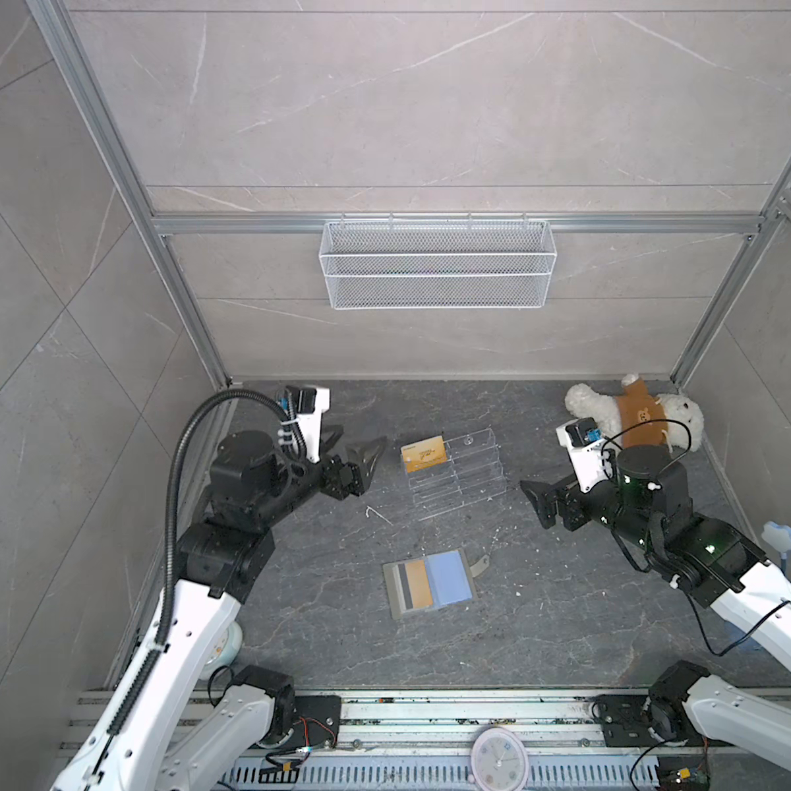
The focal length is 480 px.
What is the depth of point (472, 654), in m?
0.819
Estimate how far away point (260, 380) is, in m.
1.262
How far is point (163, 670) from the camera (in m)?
0.424
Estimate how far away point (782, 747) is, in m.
0.510
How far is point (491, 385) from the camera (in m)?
1.231
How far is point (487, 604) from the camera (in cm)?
87.3
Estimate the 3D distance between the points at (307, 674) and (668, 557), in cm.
60.6
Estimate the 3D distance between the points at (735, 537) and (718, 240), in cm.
74.5
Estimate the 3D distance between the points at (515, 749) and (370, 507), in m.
0.489
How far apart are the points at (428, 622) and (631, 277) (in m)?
0.830
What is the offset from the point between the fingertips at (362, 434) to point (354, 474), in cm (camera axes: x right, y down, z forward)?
0.1, 4.7, -8.7
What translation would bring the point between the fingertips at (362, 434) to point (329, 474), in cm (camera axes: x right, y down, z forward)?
-2.8, 4.8, -9.1
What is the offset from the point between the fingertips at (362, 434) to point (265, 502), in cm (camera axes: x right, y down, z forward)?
-8.9, 7.3, -14.3
